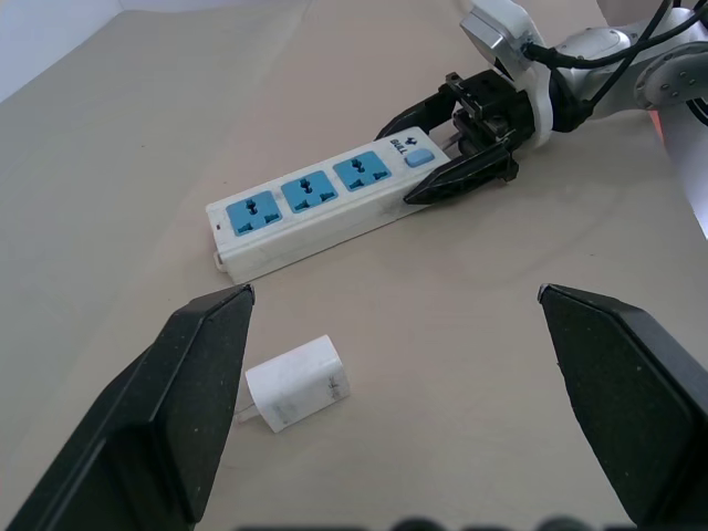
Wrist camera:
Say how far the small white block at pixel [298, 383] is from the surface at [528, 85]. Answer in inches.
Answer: 9.5in
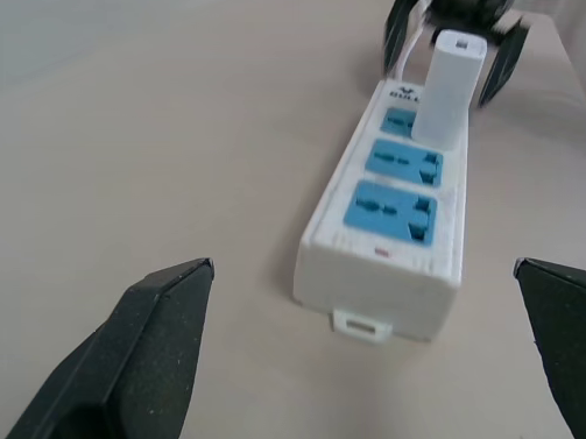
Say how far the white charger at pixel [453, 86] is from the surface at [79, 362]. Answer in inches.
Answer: 7.4in
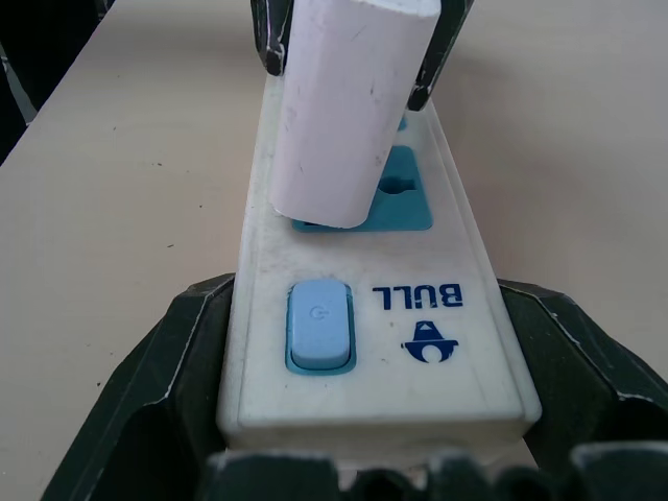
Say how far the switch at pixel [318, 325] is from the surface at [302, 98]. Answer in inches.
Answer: 1.6in
